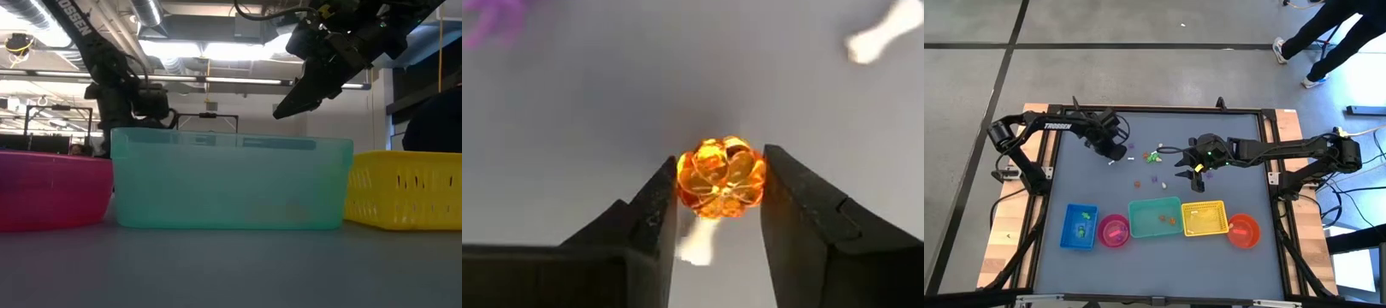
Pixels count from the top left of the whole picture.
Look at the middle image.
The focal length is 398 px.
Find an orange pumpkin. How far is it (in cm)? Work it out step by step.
Location: (722, 178)
Edges: (717, 138), (725, 216)
Size in the image = √((725 - 717)² + (216 - 138)²) = 78 px
Real size ≈ 1.9 cm
Distance from the camera = focal length · real size / size in the image = 398 · 1.9 / 78 = 9.7 cm
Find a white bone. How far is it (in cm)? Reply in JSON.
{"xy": [696, 240], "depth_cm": 12.0}
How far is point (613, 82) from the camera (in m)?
0.103
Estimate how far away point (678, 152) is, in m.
0.115
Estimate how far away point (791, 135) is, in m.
0.126
